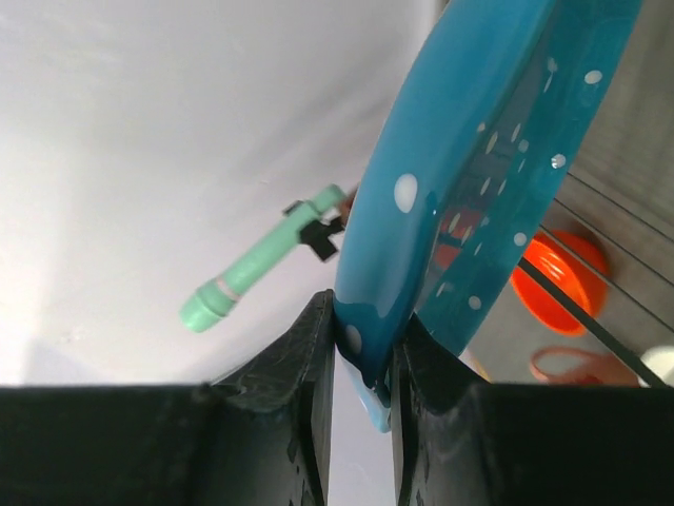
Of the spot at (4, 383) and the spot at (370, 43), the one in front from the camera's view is the spot at (370, 43).
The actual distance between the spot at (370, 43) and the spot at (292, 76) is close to 97mm.
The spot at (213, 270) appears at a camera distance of 702mm.
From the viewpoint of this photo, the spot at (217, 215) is 614mm away.
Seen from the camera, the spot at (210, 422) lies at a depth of 44mm.
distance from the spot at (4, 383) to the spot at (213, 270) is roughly 330mm
